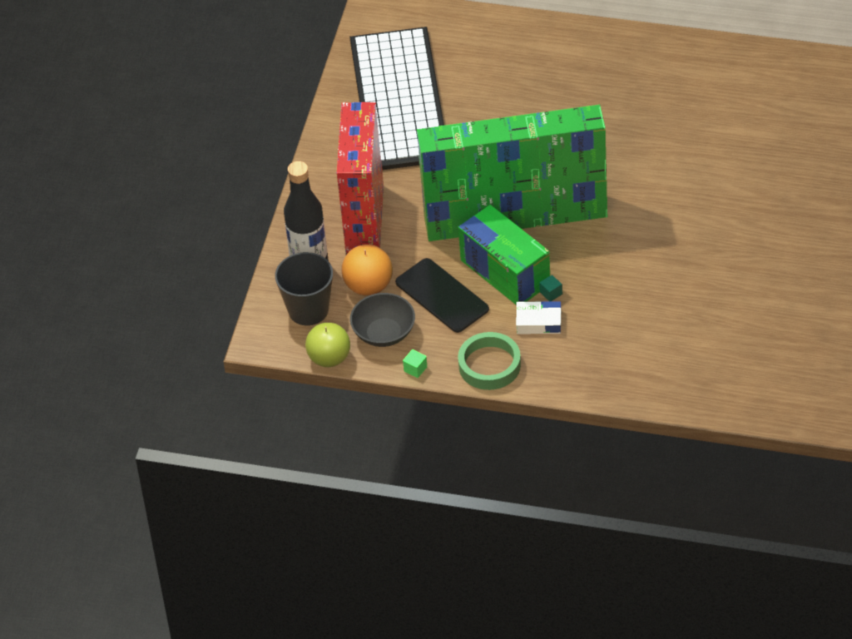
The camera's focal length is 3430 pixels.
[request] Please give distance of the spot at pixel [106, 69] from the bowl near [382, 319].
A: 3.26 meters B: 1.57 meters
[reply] B
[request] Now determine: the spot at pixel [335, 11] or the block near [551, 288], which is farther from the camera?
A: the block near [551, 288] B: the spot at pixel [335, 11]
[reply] B
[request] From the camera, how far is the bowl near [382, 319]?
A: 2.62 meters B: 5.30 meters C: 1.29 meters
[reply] B
